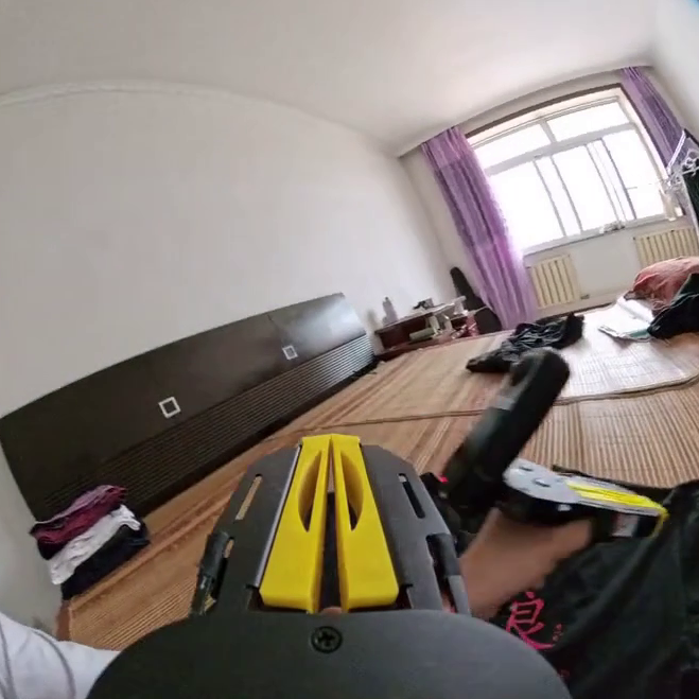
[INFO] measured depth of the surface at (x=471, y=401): 89 cm
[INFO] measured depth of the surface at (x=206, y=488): 105 cm
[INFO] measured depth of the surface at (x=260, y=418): 162 cm
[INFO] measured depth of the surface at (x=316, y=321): 221 cm
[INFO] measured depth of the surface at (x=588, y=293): 354 cm
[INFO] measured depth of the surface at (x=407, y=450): 76 cm
